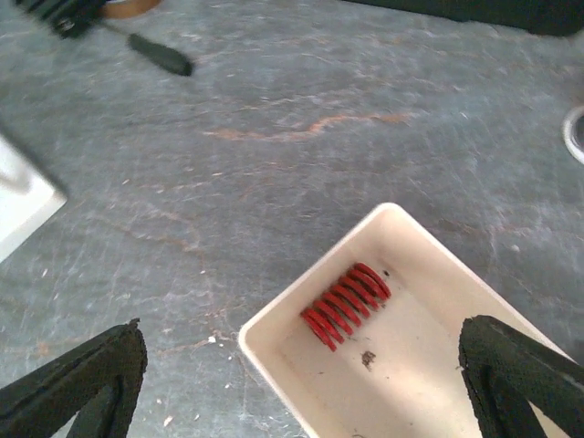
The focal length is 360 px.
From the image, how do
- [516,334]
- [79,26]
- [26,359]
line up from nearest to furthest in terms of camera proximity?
1. [516,334]
2. [26,359]
3. [79,26]

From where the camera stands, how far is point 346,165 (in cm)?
28.0

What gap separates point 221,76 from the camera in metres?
0.323

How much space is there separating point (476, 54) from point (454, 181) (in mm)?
131

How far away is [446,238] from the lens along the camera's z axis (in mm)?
253

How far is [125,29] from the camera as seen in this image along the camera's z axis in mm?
354

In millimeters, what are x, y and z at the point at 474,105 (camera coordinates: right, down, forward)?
(154, -93, 292)

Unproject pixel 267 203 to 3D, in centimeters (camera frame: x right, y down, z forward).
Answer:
(-1.7, -1.1, 27.3)

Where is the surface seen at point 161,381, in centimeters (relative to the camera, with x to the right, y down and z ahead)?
(-8.4, 10.8, 23.1)

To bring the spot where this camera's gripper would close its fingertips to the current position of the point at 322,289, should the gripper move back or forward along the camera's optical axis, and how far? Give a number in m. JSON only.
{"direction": "forward", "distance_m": 0.117}

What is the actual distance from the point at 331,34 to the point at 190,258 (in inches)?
9.56

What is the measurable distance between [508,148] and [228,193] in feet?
0.730

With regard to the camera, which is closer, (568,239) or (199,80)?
(568,239)

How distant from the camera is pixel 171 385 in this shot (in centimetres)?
23.0

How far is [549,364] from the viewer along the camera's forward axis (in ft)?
0.205

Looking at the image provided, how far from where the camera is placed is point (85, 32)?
14.06 inches

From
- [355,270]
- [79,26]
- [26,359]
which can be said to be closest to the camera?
[355,270]

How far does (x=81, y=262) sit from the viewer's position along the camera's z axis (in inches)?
10.45

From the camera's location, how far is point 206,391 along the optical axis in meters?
0.227

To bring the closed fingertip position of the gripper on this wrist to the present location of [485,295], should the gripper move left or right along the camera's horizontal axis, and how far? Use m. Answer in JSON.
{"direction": "right", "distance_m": 0.094}

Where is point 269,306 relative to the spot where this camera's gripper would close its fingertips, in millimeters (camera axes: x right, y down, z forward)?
(-11, 10, 78)

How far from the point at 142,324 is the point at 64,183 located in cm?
14.1

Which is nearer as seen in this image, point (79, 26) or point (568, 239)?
point (568, 239)

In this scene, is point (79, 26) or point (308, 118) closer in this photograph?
point (308, 118)

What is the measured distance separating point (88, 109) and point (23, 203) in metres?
0.102

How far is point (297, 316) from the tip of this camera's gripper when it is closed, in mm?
124

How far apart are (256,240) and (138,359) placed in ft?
0.561
